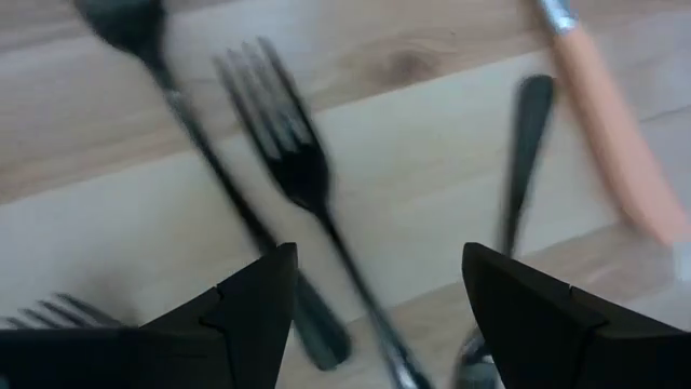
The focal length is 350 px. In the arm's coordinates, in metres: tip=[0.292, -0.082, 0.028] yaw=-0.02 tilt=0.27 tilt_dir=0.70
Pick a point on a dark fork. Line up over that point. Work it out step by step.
Dark fork: pixel (288, 162)
Going straight down, the gripper lands at: (357, 231)
Error right in the image ≈ -0.027 m
Error up in the image ≈ 0.028 m
Image right, in the arm's axes = (cos(yaw), sin(yaw)) = (cos(-0.02), sin(-0.02)) = (1.000, -0.020)
Image up, in the arm's axes = (-sin(yaw), cos(yaw)) = (0.020, 1.000)
Move = error right × image right + error up × image up = -0.027 × (1.000, -0.020) + 0.028 × (0.020, 1.000) = (-0.026, 0.029) m
Goal = tip + move = (0.292, -0.082) + (-0.026, 0.029) = (0.266, -0.053) m
Distance to move = √((-0.026)² + 0.029²) = 0.039 m
Already lined up (within 0.02 m)? 0.039 ≥ 0.02, so no
